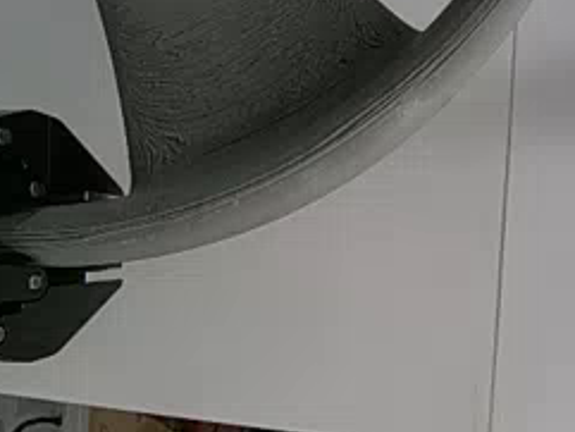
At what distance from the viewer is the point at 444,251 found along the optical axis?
1.178 feet

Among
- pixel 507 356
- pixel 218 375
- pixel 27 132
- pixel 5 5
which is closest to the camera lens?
pixel 27 132

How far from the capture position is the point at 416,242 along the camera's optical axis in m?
0.364

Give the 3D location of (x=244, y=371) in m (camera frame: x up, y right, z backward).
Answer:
(-0.117, -0.032, -0.386)

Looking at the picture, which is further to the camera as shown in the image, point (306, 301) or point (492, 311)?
point (306, 301)

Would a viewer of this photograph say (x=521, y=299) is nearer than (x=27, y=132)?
No

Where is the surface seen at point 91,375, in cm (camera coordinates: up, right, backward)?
(-12.6, -15.3, -41.2)

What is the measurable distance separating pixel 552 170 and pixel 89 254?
0.324m

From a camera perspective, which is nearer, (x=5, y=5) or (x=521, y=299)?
(x=521, y=299)

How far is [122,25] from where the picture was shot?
0.459 ft

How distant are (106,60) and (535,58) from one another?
0.327 metres

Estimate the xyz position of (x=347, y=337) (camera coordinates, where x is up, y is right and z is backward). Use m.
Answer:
(-0.089, 0.044, -0.371)

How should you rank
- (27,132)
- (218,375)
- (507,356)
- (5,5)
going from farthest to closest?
(5,5) > (218,375) > (507,356) > (27,132)

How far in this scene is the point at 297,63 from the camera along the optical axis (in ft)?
0.436

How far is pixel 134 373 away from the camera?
0.405 metres

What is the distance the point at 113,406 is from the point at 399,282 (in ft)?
0.796

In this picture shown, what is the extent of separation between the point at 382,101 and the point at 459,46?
19 mm

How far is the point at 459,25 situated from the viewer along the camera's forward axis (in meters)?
0.107

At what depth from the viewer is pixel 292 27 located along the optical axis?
5.29 inches

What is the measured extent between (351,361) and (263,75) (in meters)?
0.279

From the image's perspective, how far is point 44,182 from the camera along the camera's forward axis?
0.423 ft

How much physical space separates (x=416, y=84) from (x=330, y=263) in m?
0.277

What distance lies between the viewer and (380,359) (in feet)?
1.196
